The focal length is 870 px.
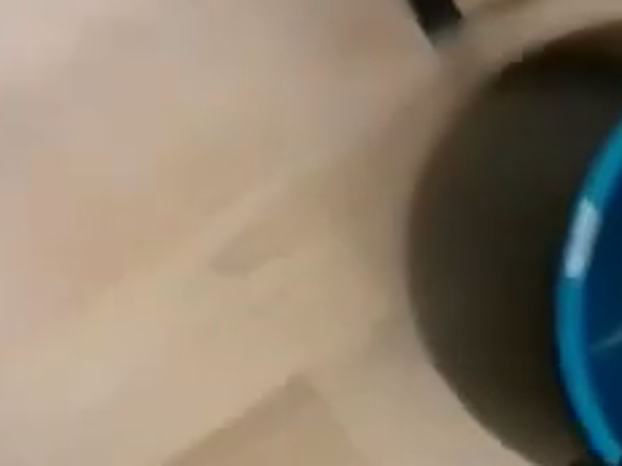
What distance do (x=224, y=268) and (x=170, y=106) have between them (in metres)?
0.041

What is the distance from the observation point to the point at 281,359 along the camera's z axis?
23.8 cm

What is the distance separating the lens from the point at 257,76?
9.08 inches

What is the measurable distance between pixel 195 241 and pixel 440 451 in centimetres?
9.0

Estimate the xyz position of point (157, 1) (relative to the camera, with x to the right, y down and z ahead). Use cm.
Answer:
(-3.4, -5.4, 22.6)

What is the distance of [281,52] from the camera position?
23.1 centimetres

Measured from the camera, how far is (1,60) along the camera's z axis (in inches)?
8.75

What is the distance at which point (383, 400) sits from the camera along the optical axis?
0.798ft

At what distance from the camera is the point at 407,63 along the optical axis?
0.773 feet

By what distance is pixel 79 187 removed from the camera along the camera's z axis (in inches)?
8.94

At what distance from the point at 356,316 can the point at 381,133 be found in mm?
49

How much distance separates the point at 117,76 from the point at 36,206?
1.41 inches

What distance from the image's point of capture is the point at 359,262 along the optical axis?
238mm

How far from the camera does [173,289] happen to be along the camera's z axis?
23.2 centimetres

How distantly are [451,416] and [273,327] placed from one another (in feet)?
0.187

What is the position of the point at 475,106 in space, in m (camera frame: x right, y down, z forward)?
(0.044, -0.034, 0.236)

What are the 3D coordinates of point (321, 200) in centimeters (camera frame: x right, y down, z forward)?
(0.4, -0.8, 23.6)
